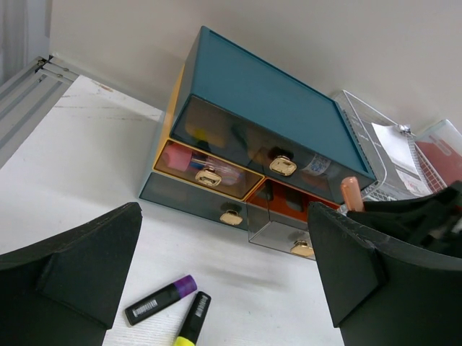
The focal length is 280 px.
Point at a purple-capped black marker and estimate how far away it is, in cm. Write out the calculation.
Position in the image: (175, 291)
Edge pixels: (127, 318), (194, 281)
Apparent size = √((194 − 127)² + (318 − 281)²) = 77 px
True size ≈ 10.5 cm
Distance = focal length × true size ÷ apparent size = 280 × 10.5 ÷ 77 = 38.2 cm
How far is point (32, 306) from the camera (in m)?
0.07
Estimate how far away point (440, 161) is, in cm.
66.8
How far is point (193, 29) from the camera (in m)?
0.57
